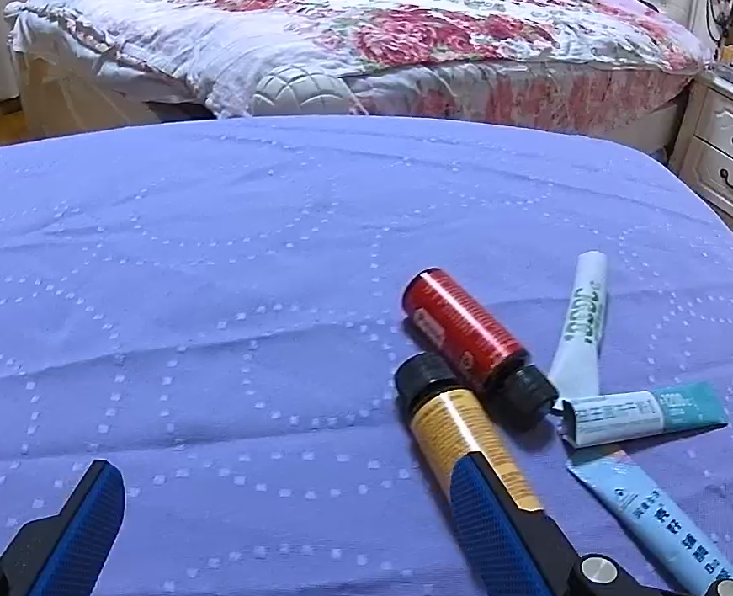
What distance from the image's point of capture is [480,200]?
297 millimetres

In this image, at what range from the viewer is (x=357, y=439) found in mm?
169

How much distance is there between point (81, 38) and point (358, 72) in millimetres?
615

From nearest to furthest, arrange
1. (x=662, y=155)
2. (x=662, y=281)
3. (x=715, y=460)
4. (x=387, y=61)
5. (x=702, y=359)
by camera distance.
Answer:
(x=715, y=460), (x=702, y=359), (x=662, y=281), (x=387, y=61), (x=662, y=155)

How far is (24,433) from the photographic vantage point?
151mm

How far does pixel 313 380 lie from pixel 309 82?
326 millimetres

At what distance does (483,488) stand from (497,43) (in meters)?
0.76

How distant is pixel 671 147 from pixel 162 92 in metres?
1.72

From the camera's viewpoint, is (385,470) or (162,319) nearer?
(385,470)

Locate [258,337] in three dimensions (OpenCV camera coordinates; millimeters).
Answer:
(-42, 15, 200)

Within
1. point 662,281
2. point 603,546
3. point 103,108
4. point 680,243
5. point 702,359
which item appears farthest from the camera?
point 103,108

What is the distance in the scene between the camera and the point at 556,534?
0.09m

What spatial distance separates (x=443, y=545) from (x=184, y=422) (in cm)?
9.5

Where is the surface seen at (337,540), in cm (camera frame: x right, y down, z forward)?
(-0.7, 7.1, 14.0)

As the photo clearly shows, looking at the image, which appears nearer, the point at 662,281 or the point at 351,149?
the point at 662,281

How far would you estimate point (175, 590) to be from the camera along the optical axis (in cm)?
12.1

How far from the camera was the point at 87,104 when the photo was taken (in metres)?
0.98

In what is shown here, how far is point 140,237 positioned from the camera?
24.5 centimetres

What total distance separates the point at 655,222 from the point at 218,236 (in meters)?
0.28

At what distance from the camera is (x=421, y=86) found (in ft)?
1.91

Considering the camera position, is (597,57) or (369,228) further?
(597,57)

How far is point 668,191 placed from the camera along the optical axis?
1.147 ft

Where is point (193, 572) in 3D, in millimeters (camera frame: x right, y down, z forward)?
(-47, 78, 126)
